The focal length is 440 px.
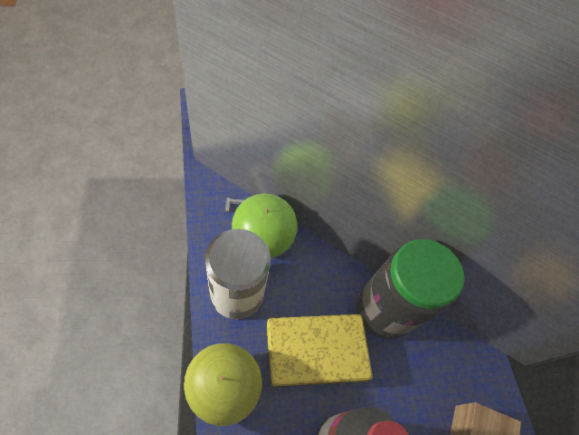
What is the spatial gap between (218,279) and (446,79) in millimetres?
262

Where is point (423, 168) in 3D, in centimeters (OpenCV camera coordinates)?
(11.5, -4.3, 39.3)

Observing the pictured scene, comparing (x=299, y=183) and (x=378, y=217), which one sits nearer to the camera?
(x=378, y=217)

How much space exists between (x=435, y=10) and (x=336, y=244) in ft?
1.134

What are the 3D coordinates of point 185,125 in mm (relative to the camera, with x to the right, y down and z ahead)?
(-158, -138, 656)

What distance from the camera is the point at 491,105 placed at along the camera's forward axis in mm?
313

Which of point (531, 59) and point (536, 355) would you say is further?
point (536, 355)

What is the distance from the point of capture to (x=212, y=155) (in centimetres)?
59.2

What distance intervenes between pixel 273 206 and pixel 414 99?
228 mm

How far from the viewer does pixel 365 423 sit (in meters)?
0.368

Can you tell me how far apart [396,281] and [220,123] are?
26.7cm

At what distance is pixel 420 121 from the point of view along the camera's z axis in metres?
0.357

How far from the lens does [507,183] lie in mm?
357

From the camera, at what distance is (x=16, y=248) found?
4.191 ft

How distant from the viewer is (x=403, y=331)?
0.501m

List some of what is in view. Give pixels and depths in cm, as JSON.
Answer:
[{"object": "jar", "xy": [410, 289], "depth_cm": 42.4}, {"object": "can", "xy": [237, 272], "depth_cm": 43.3}, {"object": "sponge", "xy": [317, 351], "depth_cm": 50.3}]

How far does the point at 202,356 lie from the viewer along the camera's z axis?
1.473 ft
